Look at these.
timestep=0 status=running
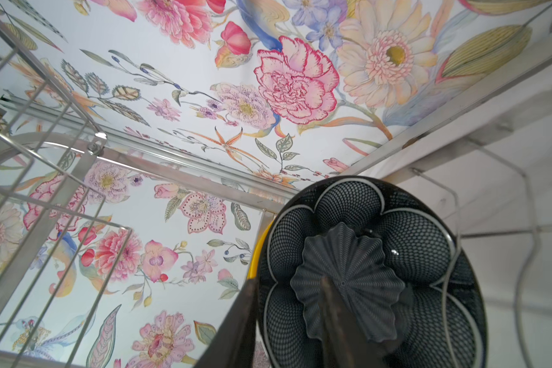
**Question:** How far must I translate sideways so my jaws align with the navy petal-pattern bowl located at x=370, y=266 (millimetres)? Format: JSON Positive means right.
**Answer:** {"right_mm": 62}

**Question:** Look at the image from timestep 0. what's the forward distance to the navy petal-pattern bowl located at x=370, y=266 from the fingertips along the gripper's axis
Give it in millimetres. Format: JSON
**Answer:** {"answer_mm": 45}

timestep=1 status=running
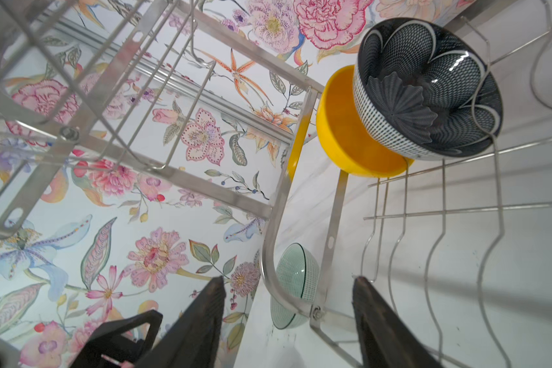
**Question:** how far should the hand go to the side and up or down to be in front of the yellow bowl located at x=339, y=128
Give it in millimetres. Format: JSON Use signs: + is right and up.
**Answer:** {"right_mm": 51, "up_mm": 26}

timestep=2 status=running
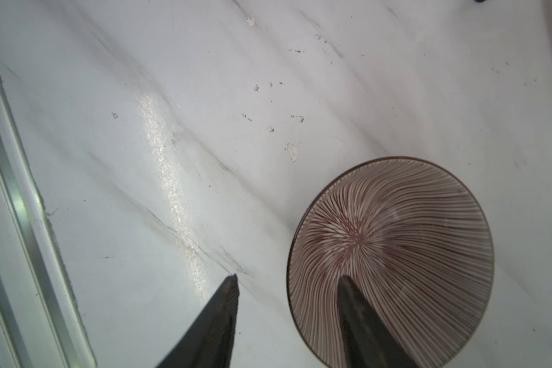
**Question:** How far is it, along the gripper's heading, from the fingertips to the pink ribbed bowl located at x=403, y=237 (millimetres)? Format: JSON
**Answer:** {"answer_mm": 55}

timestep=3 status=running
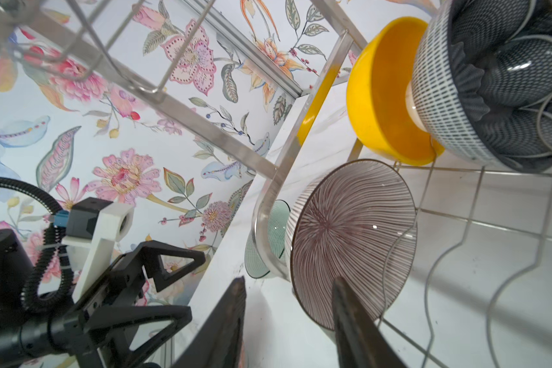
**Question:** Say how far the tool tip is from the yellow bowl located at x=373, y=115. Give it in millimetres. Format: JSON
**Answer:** {"answer_mm": 122}

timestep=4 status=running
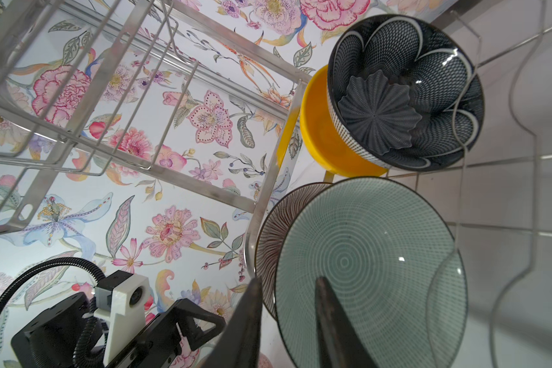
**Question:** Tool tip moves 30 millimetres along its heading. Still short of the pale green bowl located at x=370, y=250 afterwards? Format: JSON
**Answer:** {"answer": true}

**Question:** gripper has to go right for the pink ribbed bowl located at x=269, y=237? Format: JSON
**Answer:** {"answer": false}

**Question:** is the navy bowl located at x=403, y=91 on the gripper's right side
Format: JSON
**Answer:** {"answer": true}

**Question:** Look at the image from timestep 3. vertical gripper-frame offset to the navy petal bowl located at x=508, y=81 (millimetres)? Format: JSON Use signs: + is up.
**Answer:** {"up_mm": 66}

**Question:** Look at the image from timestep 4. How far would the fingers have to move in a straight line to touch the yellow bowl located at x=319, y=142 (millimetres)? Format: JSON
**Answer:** {"answer_mm": 125}

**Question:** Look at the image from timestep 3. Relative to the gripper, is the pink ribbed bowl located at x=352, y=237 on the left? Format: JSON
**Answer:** {"answer": false}

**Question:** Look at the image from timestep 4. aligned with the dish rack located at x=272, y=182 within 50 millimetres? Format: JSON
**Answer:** {"answer": true}

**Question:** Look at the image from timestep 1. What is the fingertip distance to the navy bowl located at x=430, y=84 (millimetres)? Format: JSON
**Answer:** {"answer_mm": 209}

